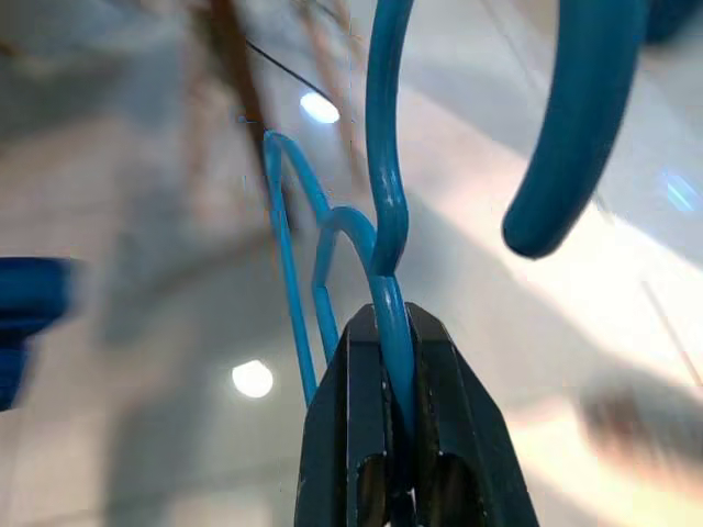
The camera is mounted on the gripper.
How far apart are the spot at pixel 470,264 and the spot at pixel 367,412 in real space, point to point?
851 mm
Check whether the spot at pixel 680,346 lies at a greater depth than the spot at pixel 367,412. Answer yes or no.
yes
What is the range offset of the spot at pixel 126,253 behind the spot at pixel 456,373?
855 mm
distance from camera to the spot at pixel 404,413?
72 mm
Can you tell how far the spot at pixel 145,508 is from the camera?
796 mm
